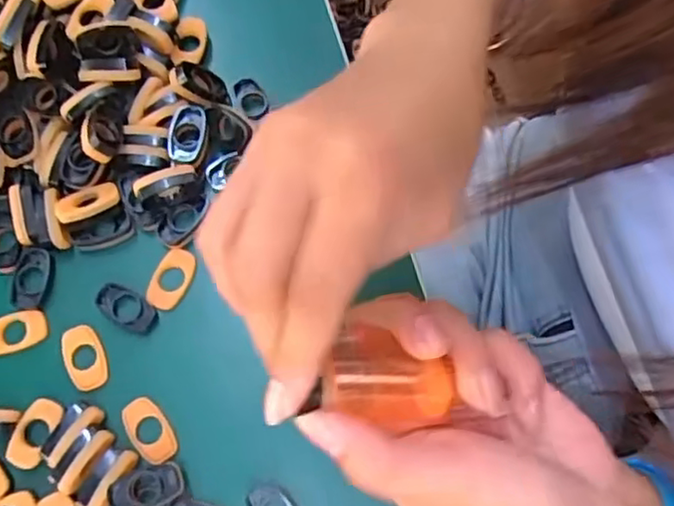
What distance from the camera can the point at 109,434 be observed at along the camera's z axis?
1.063 ft

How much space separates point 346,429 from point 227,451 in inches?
5.28

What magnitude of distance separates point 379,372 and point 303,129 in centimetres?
9.1

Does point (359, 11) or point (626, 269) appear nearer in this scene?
point (626, 269)

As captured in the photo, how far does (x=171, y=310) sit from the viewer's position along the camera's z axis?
35.1 centimetres

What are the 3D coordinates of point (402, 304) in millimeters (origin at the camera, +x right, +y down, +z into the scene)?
(24, 18, 240)

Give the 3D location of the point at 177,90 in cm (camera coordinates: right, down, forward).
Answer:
(-8.6, -8.8, 36.5)

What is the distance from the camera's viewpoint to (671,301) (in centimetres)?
23.0

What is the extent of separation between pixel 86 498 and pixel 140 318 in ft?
0.292

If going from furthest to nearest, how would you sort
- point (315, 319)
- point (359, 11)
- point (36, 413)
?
point (359, 11) → point (36, 413) → point (315, 319)

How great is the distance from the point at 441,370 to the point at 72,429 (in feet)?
0.614

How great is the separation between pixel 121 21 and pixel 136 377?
7.53 inches

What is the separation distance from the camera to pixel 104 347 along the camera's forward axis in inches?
13.57

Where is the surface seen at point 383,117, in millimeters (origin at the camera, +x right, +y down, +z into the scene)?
(14, -40, 200)

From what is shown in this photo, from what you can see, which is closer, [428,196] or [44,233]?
[428,196]

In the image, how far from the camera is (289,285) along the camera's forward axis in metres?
0.204

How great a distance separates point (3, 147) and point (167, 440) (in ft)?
0.569

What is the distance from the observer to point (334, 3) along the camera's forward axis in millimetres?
1137

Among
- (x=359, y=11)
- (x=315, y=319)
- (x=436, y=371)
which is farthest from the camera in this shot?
(x=359, y=11)

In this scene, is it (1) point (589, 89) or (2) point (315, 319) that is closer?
(2) point (315, 319)

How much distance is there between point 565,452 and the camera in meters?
0.243

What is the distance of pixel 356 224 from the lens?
194mm

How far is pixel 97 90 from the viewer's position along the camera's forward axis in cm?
35.9
